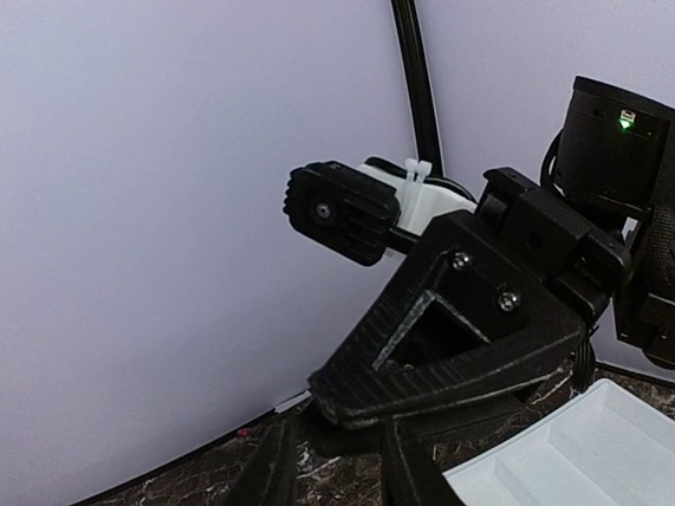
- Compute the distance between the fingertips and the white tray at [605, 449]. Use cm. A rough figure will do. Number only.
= 45
